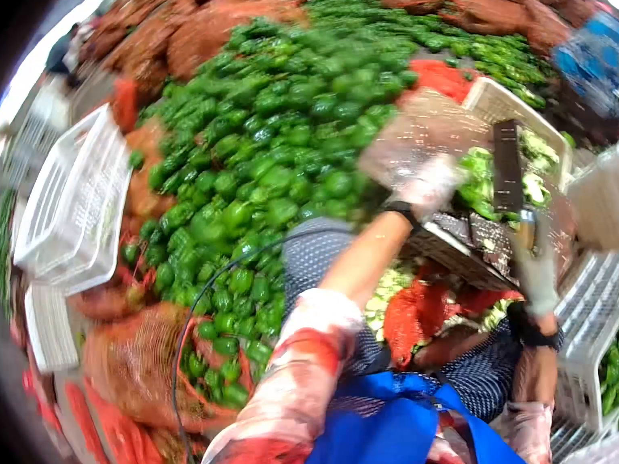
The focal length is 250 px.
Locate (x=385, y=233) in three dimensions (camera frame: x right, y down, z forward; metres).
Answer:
(0.096, 0.001, 0.306)

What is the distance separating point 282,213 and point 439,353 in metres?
0.600

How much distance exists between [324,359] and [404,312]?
490 mm

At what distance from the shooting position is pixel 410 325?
61.3 cm

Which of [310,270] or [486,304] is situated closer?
[310,270]

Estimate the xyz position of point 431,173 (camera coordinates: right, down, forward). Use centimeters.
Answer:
(17.9, -8.9, 33.3)

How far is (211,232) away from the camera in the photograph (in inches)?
26.27

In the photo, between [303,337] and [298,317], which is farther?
[298,317]

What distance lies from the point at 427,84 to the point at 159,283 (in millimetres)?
1116

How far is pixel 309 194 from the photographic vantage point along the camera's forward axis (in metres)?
0.739

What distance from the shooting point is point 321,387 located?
0.188 metres

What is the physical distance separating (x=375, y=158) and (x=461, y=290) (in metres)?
0.472

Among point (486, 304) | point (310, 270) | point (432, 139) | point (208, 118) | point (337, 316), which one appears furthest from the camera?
point (208, 118)

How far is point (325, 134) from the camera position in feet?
2.507

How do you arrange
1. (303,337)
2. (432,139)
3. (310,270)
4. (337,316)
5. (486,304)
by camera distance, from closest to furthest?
(303,337) → (337,316) → (310,270) → (432,139) → (486,304)

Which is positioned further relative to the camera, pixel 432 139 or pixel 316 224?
pixel 432 139

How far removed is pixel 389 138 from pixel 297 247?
0.302 m

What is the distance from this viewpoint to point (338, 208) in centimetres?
69.5

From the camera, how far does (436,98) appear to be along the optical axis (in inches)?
18.49

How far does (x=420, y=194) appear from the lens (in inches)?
12.60

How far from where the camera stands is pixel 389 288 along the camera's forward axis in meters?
0.670

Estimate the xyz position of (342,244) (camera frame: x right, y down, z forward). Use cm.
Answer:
(4.4, 1.6, 33.1)

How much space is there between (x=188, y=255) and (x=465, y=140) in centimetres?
82.4
